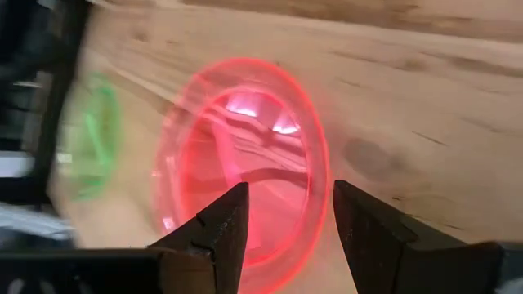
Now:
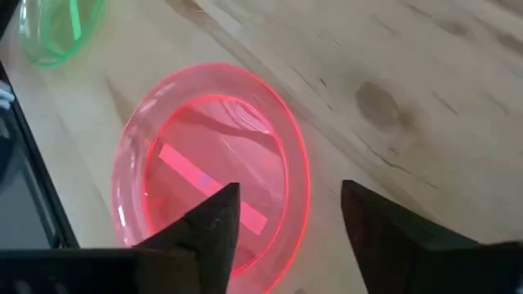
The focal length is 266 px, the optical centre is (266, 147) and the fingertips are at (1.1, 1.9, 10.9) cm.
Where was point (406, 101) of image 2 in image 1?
[392, 146]
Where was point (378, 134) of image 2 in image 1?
[377, 184]
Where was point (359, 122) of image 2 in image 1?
[358, 179]
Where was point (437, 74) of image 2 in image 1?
[411, 112]
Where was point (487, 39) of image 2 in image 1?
[442, 66]
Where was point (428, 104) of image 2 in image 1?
[414, 143]
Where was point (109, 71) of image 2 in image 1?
[133, 183]
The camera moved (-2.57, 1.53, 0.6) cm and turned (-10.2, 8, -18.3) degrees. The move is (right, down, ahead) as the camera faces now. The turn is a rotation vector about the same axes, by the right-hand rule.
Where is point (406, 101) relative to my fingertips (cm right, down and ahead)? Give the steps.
Match in image 1: (392, 146)
Lens distortion: small
Without the rotation = (392, 146) rotated by (10.2, -8, 18.3) degrees = (352, 132)
Shift in x = 352 − 406 = -54 px
Pixels from centre = 352 − 266 = 86 px
Depth = (focal length × move right − pixels from centre × move ahead) ÷ shift = (266 × (-2.57) − 86 × 0.6) ÷ (-54) = (-683.62 − 51.6) ÷ (-54) = -735.22 ÷ (-54) = 13.6 cm
Right of the camera ≈ 7.3 cm
Down from the camera ≈ -2.4 cm
Offset = (right, down, depth) − fingertips = (7.3, -2.4, 13.6) − (1.1, 1.9, 10.9) = (6.2, -4.3, 2.7) cm
Is that point where the fingertips would close? no
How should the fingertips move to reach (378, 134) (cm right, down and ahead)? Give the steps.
Match in image 1: (377, 184)
Lens distortion: small
Without the rotation = (377, 184) rotated by (10.2, -8, 18.3) degrees = (326, 162)
Shift in x = 326 − 378 = -52 px
Pixels from centre = 326 − 266 = 60 px
Depth = (focal length × move right − pixels from centre × move ahead) ÷ shift = (266 × (-2.57) − 60 × 0.6) ÷ (-52) = (-683.62 − 36) ÷ (-52) = -719.62 ÷ (-52) = 13.8 cm
Right of the camera = (x − centre x) × depth ÷ focal length = (378 − 266) × 13.8 ÷ 266 = 5.8 cm
Down from the camera = (y − centre y) × depth ÷ focal length = (134 − 147) × 13.8 ÷ 266 = -0.7 cm
Offset = (right, down, depth) − fingertips = (5.8, -0.7, 13.8) − (1.1, 1.9, 10.9) = (4.7, -2.6, 2.9) cm
Is that point where the fingertips would close? no
